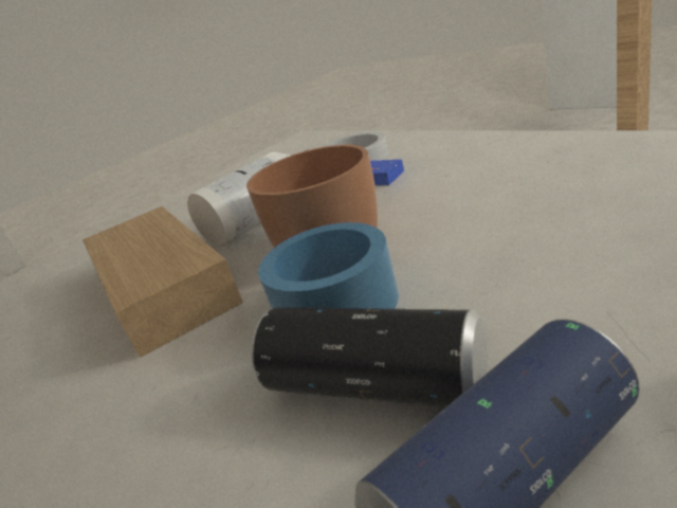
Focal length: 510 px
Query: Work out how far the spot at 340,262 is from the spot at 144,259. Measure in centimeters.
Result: around 18 cm
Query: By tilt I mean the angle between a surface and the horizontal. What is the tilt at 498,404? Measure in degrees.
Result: around 5 deg
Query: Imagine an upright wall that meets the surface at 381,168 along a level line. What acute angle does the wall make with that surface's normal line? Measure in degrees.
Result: around 2 deg
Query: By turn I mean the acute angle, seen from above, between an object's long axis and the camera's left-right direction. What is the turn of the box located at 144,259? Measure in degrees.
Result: around 58 deg
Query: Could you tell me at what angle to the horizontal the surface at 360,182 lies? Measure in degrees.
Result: around 89 deg
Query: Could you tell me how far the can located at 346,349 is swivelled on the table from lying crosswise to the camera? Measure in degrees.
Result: around 21 deg
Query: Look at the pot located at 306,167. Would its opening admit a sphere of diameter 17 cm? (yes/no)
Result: no
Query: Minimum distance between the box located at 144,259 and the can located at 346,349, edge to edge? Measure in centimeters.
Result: around 10 cm
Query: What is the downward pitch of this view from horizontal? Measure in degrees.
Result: around 27 deg
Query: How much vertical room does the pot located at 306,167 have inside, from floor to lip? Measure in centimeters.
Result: around 7 cm
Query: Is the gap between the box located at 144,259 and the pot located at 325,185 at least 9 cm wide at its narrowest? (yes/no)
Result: no
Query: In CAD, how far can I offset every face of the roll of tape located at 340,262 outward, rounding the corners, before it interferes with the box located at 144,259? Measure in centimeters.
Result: around 4 cm
